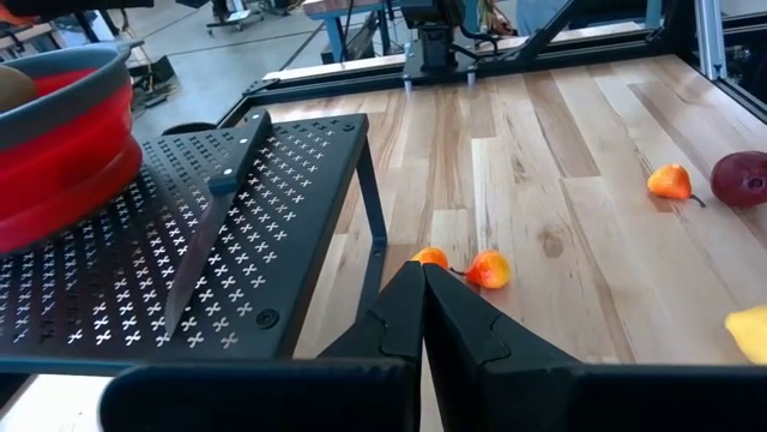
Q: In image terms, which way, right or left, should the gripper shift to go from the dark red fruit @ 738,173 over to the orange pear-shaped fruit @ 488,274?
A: left
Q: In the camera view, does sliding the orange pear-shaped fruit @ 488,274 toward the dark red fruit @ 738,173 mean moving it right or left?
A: right
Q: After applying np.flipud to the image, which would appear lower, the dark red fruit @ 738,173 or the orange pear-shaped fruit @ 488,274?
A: the dark red fruit
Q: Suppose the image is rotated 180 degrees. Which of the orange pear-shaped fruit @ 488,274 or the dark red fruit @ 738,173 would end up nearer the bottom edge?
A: the dark red fruit
